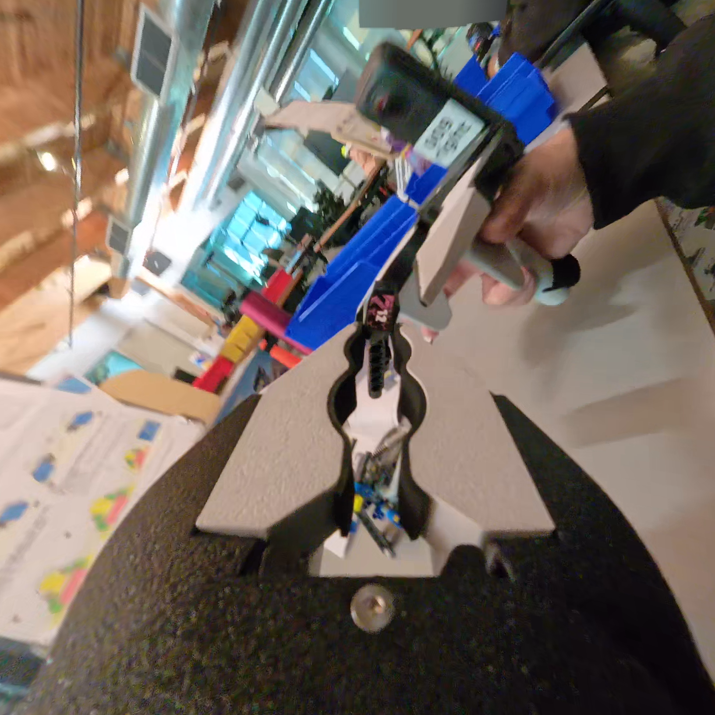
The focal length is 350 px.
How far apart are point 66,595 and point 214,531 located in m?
0.531

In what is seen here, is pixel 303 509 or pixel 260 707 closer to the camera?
pixel 260 707

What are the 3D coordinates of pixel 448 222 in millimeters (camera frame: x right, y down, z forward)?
(43, -63, 163)

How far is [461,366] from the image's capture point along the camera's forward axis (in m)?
0.348

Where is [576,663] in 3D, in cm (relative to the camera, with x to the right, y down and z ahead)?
(2.8, 3.9, 4.3)

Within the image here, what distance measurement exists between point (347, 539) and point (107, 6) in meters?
4.901

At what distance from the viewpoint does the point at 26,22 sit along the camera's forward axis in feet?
9.679

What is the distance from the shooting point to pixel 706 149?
19.9 cm

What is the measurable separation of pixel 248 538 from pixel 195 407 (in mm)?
567

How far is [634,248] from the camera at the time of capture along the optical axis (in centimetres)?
25.7

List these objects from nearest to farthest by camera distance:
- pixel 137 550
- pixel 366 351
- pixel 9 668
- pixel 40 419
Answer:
pixel 137 550 < pixel 366 351 < pixel 40 419 < pixel 9 668

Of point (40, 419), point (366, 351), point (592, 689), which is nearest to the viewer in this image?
point (592, 689)

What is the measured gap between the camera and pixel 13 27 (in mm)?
2909

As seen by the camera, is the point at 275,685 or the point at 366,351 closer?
the point at 275,685

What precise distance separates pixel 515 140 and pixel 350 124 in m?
1.213

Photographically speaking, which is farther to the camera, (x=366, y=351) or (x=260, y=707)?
(x=366, y=351)

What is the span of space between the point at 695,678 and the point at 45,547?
61.3 centimetres

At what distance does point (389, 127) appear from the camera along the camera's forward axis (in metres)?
0.245

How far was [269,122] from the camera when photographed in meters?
1.197

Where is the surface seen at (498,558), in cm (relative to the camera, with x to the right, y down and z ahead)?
(2.4, 3.4, 5.9)

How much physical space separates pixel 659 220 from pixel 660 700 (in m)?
0.320

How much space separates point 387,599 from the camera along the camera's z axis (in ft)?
0.166

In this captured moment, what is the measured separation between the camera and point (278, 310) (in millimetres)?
800
